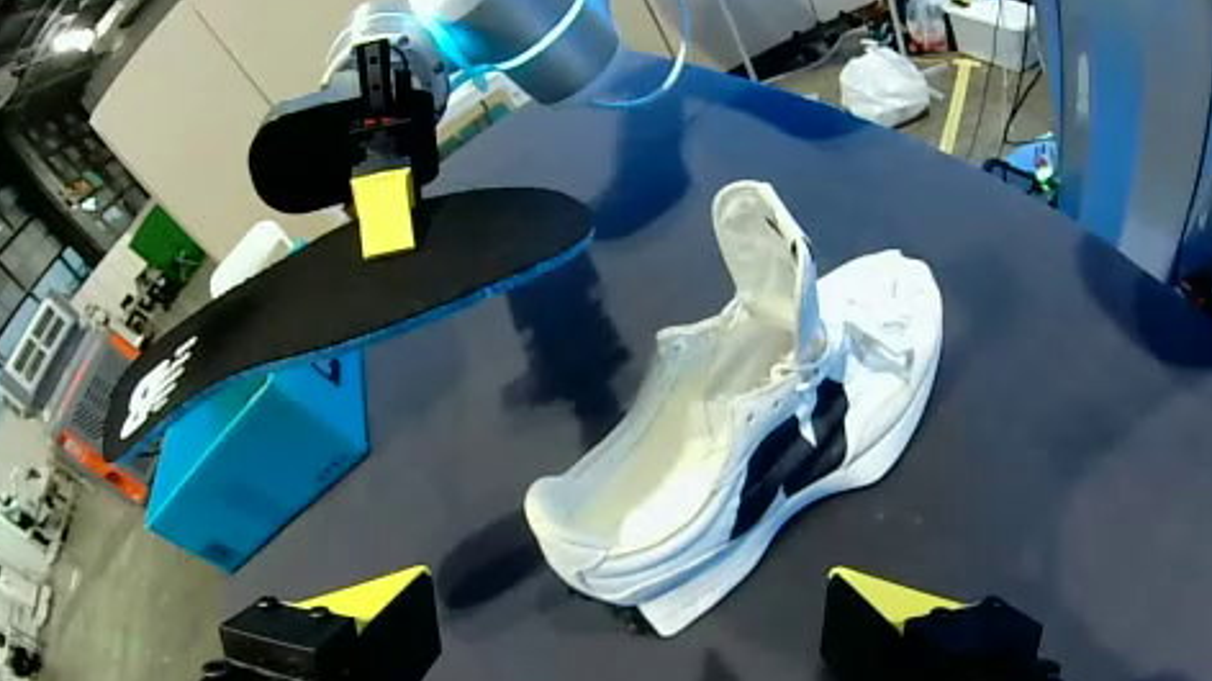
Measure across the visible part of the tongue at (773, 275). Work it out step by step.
True size ~ 8.3 cm
Endpoints: (743, 182), (801, 357)
Size in the image = sqrt((801 - 743)**2 + (357 - 182)**2) = 184 px
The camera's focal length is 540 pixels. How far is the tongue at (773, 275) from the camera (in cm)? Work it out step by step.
Depth = focal length * true size / size in the image = 540 * 8.3 / 184 = 24.4 cm
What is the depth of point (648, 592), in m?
0.268
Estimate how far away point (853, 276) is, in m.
0.292
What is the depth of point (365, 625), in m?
0.072
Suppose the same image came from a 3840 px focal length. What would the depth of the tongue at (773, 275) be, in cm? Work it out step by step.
Depth = focal length * true size / size in the image = 3840 * 8.3 / 184 = 173.2 cm
